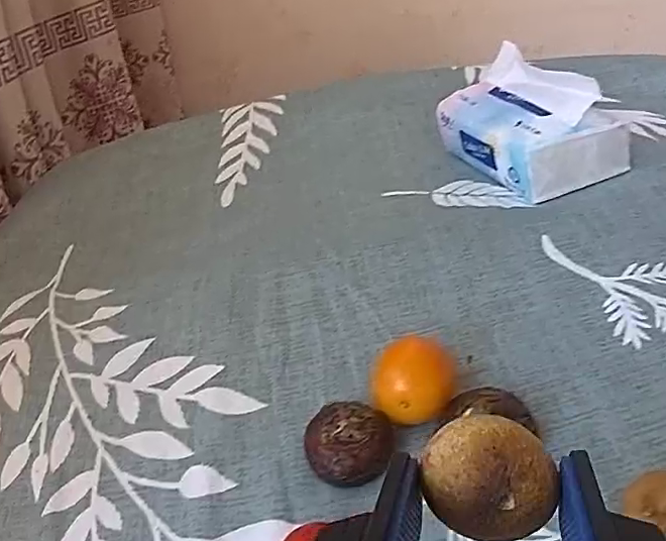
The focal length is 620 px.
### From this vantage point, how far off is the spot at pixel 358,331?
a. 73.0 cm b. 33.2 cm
b. 33.2 cm

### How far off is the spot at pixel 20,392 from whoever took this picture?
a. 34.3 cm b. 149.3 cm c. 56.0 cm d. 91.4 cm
a. 34.3 cm

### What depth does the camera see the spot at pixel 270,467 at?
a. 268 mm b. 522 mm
a. 268 mm

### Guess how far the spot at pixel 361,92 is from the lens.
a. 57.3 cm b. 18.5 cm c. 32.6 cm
a. 57.3 cm

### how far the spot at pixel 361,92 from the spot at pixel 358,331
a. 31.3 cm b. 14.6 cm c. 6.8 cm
a. 31.3 cm

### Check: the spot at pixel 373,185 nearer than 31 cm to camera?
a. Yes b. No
b. No

